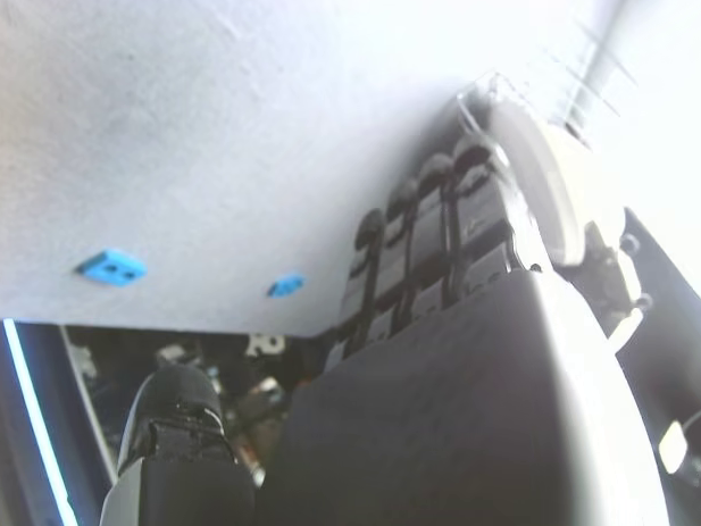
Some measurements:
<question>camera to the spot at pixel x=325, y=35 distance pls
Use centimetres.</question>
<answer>23.4 centimetres.</answer>
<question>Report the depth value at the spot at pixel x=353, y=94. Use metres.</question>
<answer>0.288 metres.</answer>
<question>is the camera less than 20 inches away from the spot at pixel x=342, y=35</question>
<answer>Yep.</answer>
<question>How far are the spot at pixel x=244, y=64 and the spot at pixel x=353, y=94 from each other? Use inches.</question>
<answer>3.6 inches.</answer>
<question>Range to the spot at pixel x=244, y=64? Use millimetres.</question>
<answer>223 millimetres.</answer>
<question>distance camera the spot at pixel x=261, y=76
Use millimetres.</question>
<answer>236 millimetres.</answer>
